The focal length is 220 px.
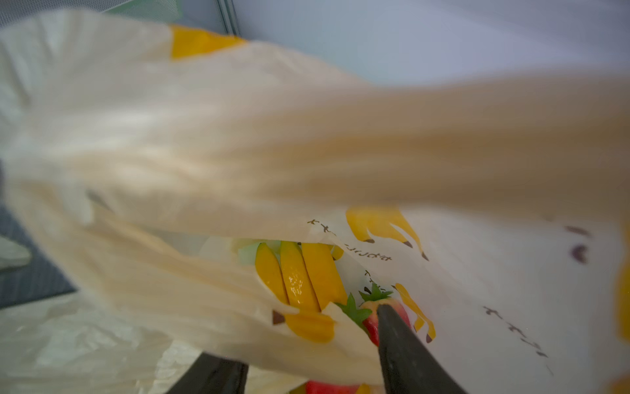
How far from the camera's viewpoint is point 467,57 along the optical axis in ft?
1.004

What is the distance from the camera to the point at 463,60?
12.24 inches

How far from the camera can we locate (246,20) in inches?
22.80

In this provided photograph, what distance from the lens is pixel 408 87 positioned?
38.9cm

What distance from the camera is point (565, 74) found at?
25.3cm

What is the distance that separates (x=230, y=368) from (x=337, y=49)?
49.6 cm

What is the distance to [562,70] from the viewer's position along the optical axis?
25.3 cm

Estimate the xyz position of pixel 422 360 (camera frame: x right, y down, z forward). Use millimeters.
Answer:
(32, 46, 64)

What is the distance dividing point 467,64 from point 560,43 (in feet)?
0.291

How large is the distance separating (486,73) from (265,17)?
475mm

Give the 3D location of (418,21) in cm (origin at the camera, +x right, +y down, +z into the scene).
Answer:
(15.5, -23.0, 32.0)

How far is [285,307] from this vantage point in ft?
0.294

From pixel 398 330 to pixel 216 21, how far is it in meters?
0.752

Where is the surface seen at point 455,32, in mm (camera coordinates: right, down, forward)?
(195, -200, 299)

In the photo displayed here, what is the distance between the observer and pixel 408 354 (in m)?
0.067

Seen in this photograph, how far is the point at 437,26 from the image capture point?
308 millimetres

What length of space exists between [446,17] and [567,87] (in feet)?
0.534
